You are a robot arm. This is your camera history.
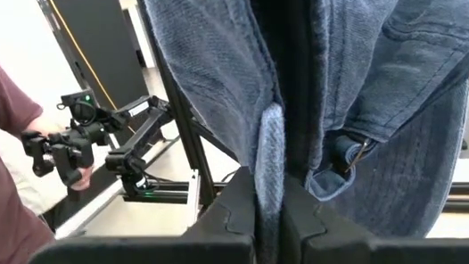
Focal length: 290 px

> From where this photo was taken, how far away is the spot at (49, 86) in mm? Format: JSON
{"result_mm": 2114}
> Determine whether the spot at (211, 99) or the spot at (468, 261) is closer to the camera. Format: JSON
{"result": "spot at (468, 261)"}
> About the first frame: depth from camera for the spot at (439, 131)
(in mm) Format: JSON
{"result_mm": 158}
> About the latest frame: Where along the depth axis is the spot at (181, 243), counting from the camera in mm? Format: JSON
{"result_mm": 33}
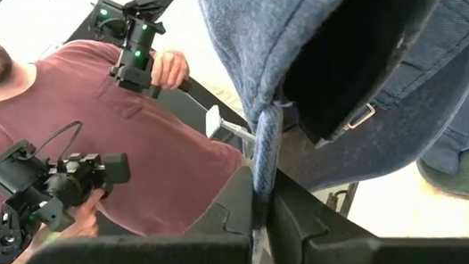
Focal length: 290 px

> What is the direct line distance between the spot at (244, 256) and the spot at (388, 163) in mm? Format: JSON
{"result_mm": 154}
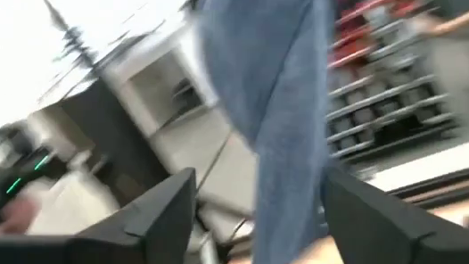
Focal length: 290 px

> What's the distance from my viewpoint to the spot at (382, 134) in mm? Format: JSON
{"result_mm": 2272}
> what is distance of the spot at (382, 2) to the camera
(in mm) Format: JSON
{"result_mm": 1913}
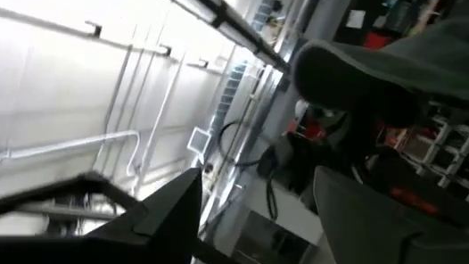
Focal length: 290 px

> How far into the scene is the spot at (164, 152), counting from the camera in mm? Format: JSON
{"result_mm": 3876}
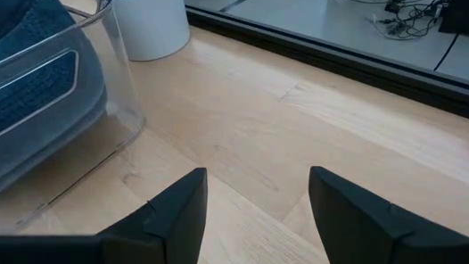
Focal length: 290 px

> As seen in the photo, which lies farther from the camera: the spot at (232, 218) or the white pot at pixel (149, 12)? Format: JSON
{"result": "white pot at pixel (149, 12)"}
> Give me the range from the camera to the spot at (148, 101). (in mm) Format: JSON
{"result_mm": 286}
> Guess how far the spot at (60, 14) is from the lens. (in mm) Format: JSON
{"result_mm": 235}
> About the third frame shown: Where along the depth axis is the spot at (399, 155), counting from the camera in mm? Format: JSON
{"result_mm": 2234}
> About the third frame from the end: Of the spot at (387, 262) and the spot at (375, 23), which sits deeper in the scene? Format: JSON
{"result": "spot at (375, 23)"}
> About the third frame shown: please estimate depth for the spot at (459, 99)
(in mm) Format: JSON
{"result_mm": 2457}
